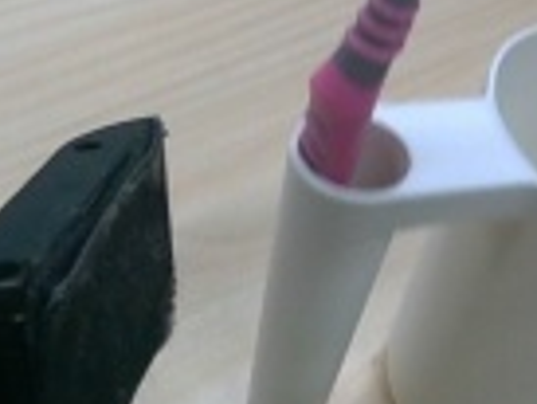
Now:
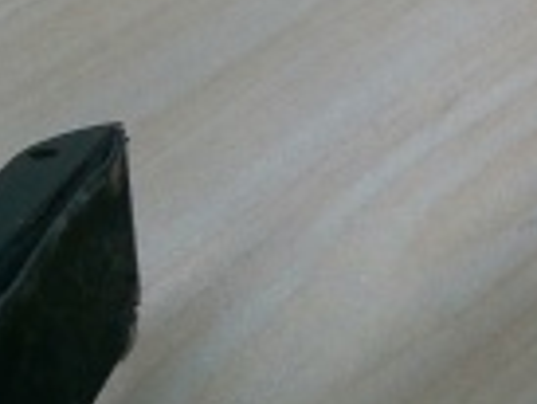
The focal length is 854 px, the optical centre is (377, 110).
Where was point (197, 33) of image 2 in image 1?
out of view
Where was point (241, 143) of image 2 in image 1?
out of view
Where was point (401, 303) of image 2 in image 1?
out of view
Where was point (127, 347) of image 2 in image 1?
on the gripper
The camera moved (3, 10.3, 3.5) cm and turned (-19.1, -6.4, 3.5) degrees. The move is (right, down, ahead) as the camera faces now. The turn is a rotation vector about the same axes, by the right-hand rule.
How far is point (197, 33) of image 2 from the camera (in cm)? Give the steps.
In image 1: out of view, so can't triangulate
Depth by eye ≈ 14.1 cm
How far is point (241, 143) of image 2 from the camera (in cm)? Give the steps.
In image 1: out of view, so can't triangulate
Depth by eye ≈ 13.2 cm
